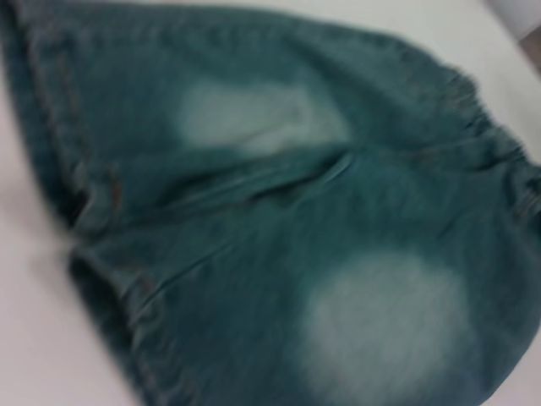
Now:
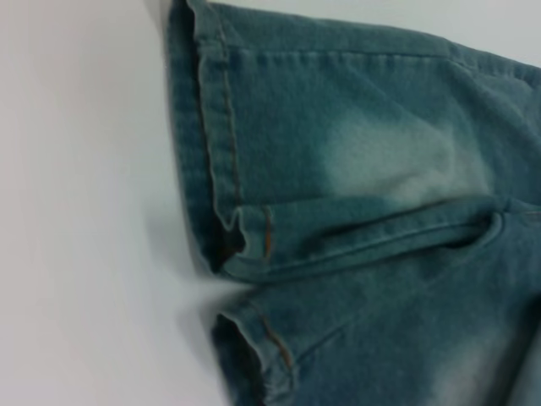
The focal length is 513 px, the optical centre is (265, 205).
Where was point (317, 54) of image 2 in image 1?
[156, 33]
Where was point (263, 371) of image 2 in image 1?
[120, 298]
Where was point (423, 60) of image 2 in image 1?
[267, 32]
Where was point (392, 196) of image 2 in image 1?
[246, 147]
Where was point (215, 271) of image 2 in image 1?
[70, 228]
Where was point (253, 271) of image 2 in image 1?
[105, 220]
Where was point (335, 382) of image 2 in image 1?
[205, 310]
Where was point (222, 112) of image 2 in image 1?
[60, 89]
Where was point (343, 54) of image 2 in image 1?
[183, 31]
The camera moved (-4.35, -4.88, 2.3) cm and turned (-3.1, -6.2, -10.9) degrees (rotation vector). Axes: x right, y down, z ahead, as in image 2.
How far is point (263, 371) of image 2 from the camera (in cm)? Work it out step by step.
In image 1: (120, 298)
Lens distortion: small
Without the rotation = (120, 298) rotated by (3.1, 6.2, 10.9) degrees = (167, 245)
Parallax in y = 245 - 371 = -126 px
Pixels from centre = 245 - 205 = 40 px
Depth = (focal length * move down - pixels from centre * move ahead) / parallax = (513 * (-4.88) - 40 * 2.3) / (-126) = (-2503.44 - 92) / (-126) = -2595.44 / (-126) = 20.6 cm
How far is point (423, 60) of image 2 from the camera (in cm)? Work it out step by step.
In image 1: (267, 32)
Lens distortion: small
Without the rotation = (267, 32) rotated by (3.1, 6.2, 10.9) degrees = (360, 8)
Parallax in x = 360 - 423 = -63 px
Pixels from centre = 360 - 265 = 95 px
Depth = (focal length * move right - pixels from centre * move ahead) / parallax = (513 * (-4.35) - 95 * 2.3) / (-63) = (-2231.55 - 218.5) / (-63) = -2450.05 / (-63) = 38.9 cm
